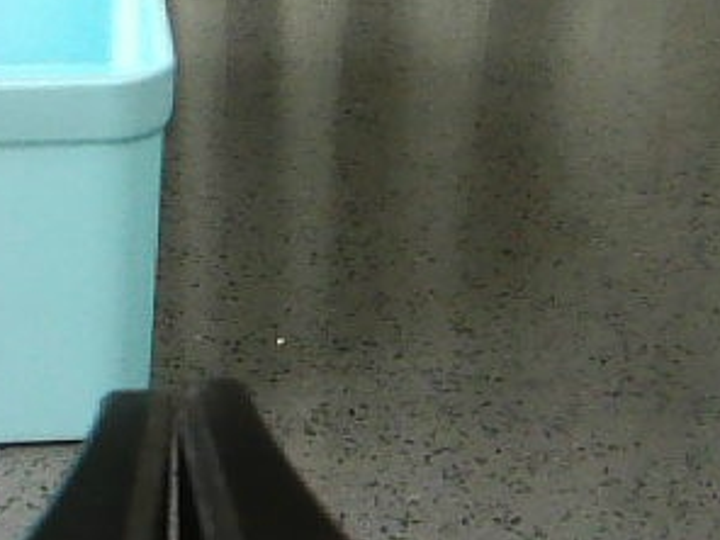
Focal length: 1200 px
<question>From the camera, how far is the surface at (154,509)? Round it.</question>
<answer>0.09 meters</answer>
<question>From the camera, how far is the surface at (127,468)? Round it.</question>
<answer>0.10 meters</answer>
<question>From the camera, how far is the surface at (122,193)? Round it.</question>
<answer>0.27 meters</answer>
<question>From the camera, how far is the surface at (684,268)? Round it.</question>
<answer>0.41 meters</answer>
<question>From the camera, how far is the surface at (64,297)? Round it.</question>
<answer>0.28 meters</answer>
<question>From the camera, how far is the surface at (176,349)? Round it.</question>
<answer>0.35 meters</answer>
